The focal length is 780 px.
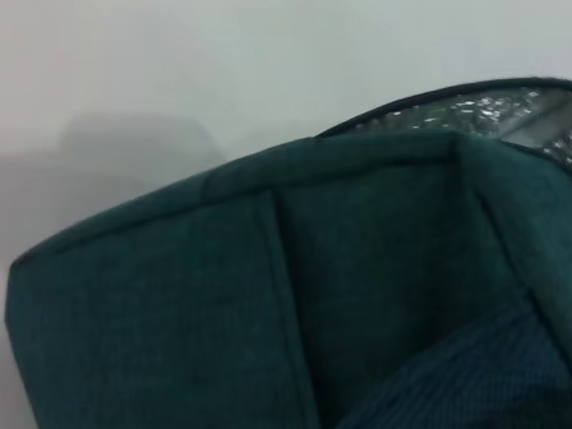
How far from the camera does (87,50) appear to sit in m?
0.35

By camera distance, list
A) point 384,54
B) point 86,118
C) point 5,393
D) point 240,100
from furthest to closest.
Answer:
point 384,54
point 240,100
point 86,118
point 5,393

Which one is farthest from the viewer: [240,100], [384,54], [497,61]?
[497,61]

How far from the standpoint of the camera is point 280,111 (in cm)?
41.6

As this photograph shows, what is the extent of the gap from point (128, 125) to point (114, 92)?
16 mm

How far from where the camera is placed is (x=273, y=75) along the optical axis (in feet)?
1.38

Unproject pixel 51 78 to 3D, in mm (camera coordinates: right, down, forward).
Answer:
(-98, -57, 330)

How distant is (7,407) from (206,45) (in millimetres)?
201

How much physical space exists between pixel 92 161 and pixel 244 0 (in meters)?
0.15

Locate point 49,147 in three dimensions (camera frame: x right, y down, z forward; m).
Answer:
(-0.096, -0.027, 0.319)

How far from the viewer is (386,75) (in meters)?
0.49

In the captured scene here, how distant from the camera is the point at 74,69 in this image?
339 millimetres

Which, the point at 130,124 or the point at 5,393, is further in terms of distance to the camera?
the point at 130,124

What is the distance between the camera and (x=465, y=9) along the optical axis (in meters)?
0.58

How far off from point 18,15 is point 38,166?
6.8 centimetres

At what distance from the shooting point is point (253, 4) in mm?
429

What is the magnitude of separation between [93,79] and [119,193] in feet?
0.17

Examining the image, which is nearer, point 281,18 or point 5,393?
point 5,393

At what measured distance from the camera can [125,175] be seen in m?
0.34

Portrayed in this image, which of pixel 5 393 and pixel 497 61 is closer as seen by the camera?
pixel 5 393

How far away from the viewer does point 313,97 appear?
43.8cm

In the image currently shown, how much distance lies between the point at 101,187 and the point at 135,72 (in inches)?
2.50

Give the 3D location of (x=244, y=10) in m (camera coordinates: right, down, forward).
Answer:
(-0.023, -0.111, 0.422)
